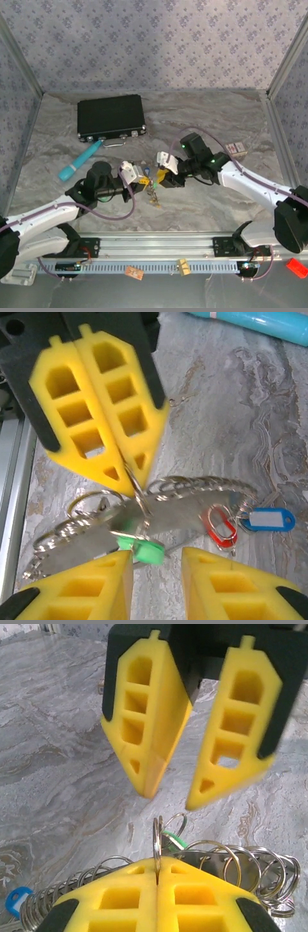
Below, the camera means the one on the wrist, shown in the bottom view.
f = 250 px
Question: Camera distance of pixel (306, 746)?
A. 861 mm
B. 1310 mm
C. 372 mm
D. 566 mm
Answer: C

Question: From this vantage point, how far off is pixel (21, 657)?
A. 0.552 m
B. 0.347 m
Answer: A

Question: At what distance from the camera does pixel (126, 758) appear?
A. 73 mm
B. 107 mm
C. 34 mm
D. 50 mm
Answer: B

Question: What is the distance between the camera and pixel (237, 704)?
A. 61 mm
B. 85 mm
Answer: B

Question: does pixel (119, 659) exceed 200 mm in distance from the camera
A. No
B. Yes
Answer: A

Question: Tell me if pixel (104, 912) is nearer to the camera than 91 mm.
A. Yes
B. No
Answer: A

